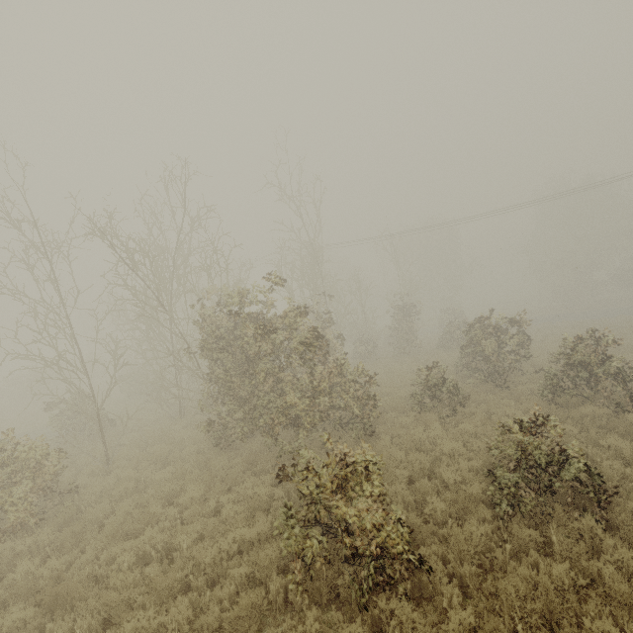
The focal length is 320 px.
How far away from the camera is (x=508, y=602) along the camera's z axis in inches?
187

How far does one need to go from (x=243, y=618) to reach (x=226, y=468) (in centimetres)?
570

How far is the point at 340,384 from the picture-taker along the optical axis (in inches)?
480

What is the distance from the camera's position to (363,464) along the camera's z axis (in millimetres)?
5551

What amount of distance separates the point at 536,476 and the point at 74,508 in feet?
39.4

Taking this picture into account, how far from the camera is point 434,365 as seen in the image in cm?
1310

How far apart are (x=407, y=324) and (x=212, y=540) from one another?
21.6 m

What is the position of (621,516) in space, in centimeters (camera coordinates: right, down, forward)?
(583, 383, 605)

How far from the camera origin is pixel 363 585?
4.71 m

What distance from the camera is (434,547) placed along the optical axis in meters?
6.04

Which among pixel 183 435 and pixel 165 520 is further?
pixel 183 435

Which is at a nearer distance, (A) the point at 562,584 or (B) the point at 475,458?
(A) the point at 562,584

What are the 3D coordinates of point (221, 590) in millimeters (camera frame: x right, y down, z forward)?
(-1791, 5149, 5938)

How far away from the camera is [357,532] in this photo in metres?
5.30

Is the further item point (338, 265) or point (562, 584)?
point (338, 265)

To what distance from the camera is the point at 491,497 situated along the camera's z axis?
7246mm

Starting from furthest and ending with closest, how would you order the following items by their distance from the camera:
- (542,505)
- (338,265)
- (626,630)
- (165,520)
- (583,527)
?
(338,265)
(165,520)
(542,505)
(583,527)
(626,630)

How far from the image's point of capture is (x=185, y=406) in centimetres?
1934

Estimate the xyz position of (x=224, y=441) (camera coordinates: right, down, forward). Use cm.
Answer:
(-375, 507, 1283)

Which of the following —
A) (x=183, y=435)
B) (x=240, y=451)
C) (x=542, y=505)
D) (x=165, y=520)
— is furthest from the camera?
(x=183, y=435)
